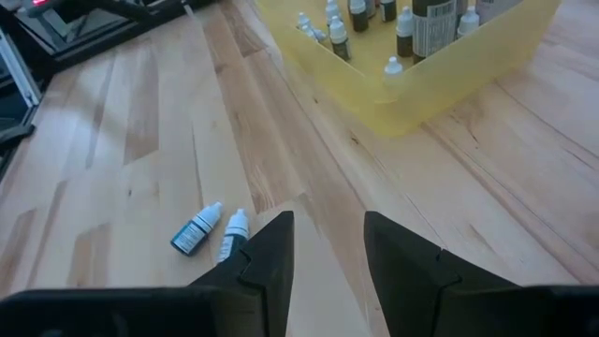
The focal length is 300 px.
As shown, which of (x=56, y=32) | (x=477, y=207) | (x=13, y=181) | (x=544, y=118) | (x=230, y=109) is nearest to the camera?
(x=477, y=207)

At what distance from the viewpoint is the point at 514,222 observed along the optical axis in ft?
0.616

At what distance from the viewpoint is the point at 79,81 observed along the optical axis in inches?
21.80

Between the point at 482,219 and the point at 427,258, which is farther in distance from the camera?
the point at 482,219

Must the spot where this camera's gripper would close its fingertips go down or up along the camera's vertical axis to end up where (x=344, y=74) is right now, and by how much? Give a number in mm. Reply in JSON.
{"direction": "up", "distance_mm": 96}

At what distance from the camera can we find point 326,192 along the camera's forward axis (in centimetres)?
24.3

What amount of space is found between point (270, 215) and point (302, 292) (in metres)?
0.068

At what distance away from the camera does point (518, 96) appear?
248mm

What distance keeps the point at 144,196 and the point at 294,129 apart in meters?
0.163

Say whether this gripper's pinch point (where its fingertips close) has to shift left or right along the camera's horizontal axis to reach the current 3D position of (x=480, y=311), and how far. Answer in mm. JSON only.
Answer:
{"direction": "right", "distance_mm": 17}

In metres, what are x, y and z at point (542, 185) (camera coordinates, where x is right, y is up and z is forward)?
(0.157, -0.010, 0.197)

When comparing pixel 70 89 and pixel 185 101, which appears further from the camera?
pixel 70 89

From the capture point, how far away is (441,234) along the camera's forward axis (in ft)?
0.643

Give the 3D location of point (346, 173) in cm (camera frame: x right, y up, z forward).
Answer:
(3.7, -0.3, 24.8)

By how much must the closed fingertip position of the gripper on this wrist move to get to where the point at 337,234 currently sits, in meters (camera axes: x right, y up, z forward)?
(0.015, -0.027, 0.108)

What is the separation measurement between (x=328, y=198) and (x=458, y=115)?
0.425ft

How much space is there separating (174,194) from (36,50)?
546 millimetres

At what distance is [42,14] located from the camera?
2.047ft

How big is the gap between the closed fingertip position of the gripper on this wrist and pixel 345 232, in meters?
0.112

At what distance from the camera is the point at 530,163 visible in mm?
209

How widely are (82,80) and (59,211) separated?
13.25 inches

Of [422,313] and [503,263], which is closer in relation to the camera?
[422,313]

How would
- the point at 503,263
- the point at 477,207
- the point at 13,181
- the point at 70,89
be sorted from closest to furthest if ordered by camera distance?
the point at 503,263 → the point at 477,207 → the point at 13,181 → the point at 70,89

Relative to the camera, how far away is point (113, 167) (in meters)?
0.349

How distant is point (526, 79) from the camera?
257mm

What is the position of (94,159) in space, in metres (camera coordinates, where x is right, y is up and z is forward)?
(-0.253, 0.013, 0.370)
